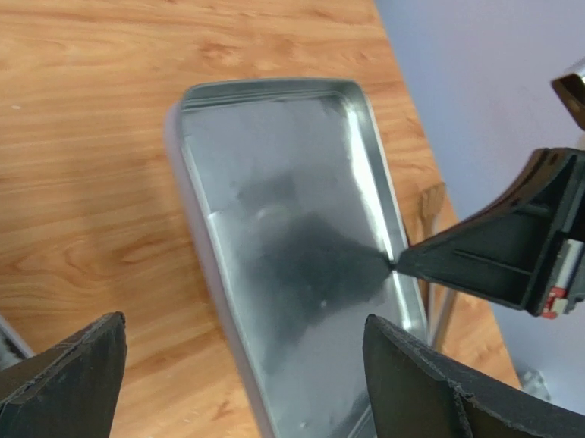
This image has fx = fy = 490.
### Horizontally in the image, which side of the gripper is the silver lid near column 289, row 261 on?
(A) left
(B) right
(B) right

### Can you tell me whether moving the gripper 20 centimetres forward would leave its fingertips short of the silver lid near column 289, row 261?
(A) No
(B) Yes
(A) No

